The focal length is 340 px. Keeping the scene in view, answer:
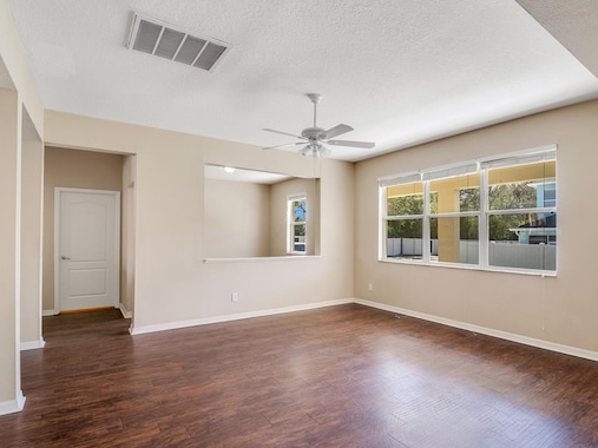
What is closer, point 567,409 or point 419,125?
point 567,409

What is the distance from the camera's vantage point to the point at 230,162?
17.4 feet

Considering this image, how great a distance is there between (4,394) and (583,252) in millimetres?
5439

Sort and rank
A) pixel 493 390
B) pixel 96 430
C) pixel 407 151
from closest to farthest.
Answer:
pixel 96 430
pixel 493 390
pixel 407 151

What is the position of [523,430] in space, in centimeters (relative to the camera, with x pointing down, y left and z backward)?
(140, -152, -220)

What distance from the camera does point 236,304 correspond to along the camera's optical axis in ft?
17.4

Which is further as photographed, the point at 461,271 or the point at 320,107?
the point at 461,271

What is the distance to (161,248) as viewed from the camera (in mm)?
4744

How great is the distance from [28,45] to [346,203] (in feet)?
16.2

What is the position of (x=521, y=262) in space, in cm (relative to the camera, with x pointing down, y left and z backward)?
(48, -282, -414)

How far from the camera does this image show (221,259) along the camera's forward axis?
5215 mm

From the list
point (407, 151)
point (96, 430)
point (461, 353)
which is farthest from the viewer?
point (407, 151)

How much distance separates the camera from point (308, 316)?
544 cm

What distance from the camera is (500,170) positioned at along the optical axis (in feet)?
14.4

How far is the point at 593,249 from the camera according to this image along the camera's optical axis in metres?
3.47

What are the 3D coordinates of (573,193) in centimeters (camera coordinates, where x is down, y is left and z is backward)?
(-33, -306, -364)

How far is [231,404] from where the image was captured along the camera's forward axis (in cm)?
267

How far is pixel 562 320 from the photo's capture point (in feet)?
12.1

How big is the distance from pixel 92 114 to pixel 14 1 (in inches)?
86.5

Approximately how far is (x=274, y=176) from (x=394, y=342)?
15.8ft

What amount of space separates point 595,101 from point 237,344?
4.80m

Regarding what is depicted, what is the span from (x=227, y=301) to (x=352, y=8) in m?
4.23

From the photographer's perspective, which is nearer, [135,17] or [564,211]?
[135,17]
